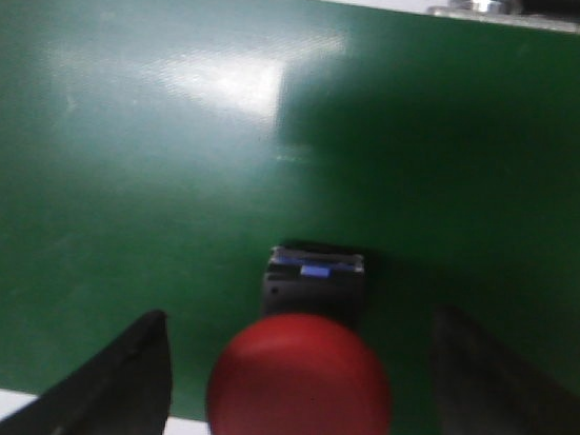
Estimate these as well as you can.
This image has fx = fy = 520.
Q: Compare the spot at (x=482, y=54) with the spot at (x=88, y=368): which one is closer to the camera?
A: the spot at (x=88, y=368)
Q: Compare the spot at (x=431, y=30) with the spot at (x=187, y=399): which one is closer to the camera?
A: the spot at (x=431, y=30)
Q: What distance is the spot at (x=99, y=242) from the camera at?
A: 7.2in
Q: From where this photo was taken, how far away is the spot at (x=118, y=61)?
A: 6.8in
Q: The spot at (x=187, y=399) from the spot at (x=366, y=296), distance?
A: 2.9in
